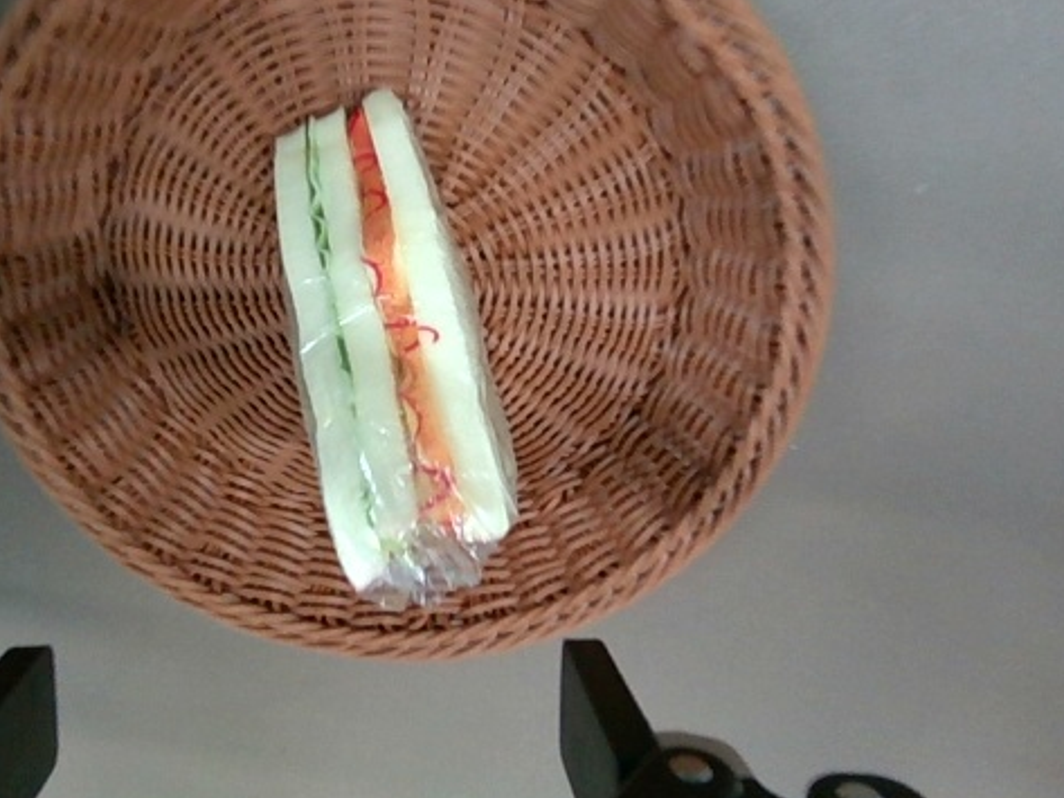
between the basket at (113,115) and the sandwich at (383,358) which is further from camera basket
